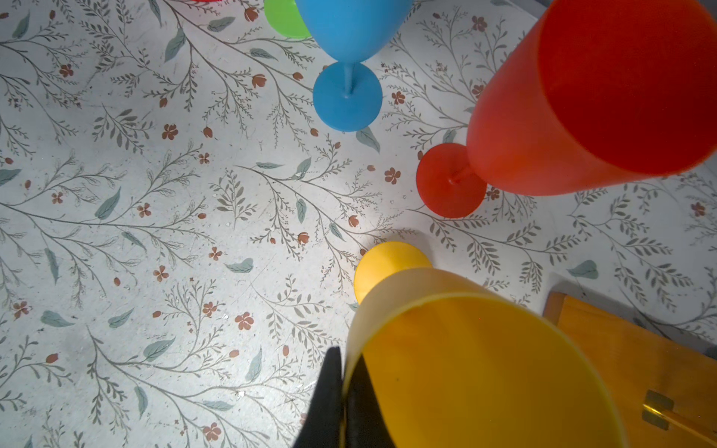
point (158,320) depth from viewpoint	9.5 in.
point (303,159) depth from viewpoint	10.3 in.
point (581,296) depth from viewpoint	10.0 in.
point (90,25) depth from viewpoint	10.7 in.
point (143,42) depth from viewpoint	10.7 in.
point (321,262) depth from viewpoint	9.9 in.
